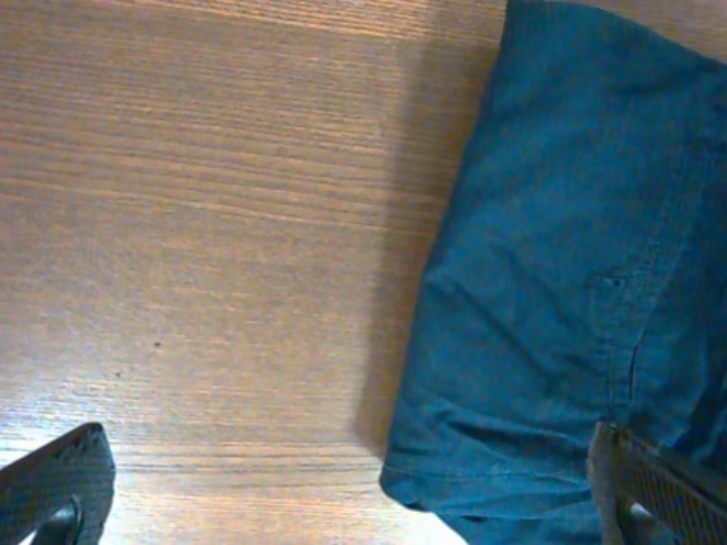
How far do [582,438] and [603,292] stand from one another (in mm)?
79

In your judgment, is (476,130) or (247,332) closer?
(476,130)

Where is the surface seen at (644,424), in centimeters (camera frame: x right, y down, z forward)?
(15.2, 8.3, 26.7)

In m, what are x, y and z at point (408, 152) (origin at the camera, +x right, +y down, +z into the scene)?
(0.025, -0.067, 0.276)

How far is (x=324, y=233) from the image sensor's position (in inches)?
11.05

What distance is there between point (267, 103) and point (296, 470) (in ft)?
0.720

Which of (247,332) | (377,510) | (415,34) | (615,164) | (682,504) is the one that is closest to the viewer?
(682,504)

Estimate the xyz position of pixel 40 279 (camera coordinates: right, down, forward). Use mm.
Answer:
(-181, 4, 271)

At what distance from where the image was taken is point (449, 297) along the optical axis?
0.831 ft

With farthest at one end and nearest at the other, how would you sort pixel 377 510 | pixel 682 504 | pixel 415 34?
1. pixel 377 510
2. pixel 415 34
3. pixel 682 504

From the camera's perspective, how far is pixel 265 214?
27.6cm

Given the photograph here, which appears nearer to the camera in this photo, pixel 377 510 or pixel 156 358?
pixel 156 358

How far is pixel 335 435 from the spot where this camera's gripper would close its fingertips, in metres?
0.221

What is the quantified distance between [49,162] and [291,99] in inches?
5.31

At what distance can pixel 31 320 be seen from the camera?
0.274 meters

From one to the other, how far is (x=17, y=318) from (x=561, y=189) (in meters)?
0.300

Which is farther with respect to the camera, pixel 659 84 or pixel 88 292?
pixel 88 292

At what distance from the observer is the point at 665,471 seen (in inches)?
2.88

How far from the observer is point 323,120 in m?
0.269

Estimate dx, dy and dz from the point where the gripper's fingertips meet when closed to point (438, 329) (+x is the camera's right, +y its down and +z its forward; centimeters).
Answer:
(4.1, -0.5, 16.0)

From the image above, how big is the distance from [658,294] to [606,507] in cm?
20.1

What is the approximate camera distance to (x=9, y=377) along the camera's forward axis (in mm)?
280

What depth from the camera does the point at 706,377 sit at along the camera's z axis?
267 millimetres

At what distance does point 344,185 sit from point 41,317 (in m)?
0.188

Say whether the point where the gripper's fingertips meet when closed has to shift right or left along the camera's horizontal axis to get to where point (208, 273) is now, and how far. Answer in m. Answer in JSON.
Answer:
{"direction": "left", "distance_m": 0.086}

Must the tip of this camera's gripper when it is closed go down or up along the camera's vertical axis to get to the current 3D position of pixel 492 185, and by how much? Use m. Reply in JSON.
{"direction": "up", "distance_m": 0.076}

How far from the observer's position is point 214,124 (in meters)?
0.264
